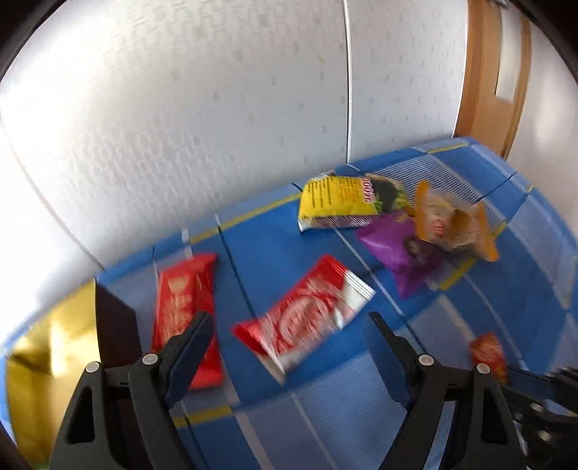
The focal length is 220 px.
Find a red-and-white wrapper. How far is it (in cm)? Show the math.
Position in the image: (330, 296)
Opposite edges: (256, 355), (351, 271)
Span in pixels = √((351 - 256)² + (355 - 271)²) = 127 px
Real span ≈ 9.0 cm
Distance from the camera = focal length · real span / span in pixels = 220 · 9.0 / 127 = 15.6 cm
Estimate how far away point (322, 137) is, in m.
0.264
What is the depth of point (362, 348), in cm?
13.5
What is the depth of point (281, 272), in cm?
17.9
